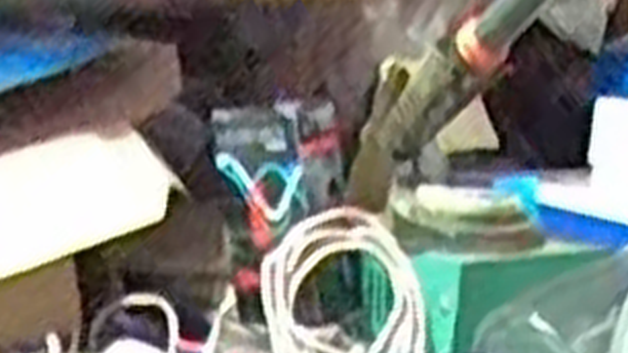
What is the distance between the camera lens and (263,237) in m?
0.810

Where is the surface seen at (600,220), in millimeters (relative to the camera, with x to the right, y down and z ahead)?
(169, 26, 929)

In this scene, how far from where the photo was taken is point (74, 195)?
755 mm

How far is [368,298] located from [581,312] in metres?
0.114

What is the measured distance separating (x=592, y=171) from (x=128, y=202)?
0.347 metres

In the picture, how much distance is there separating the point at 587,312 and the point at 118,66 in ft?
0.925

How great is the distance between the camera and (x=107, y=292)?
817 millimetres

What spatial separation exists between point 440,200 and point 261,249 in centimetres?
9.5

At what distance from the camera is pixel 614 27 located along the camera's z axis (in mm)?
1144

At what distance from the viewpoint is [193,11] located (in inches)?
32.80

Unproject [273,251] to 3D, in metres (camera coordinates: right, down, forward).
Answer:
(-0.020, 0.037, 0.791)

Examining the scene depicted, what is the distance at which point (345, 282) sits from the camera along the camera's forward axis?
2.753 ft

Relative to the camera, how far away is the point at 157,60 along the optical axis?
844 millimetres

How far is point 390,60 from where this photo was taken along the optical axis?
2.940 feet

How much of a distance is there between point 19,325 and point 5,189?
7.5cm

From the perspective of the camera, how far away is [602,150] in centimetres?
99.4

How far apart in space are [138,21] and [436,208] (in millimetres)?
184

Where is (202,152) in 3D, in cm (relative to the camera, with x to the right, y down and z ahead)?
(-6.0, -1.3, 86.0)
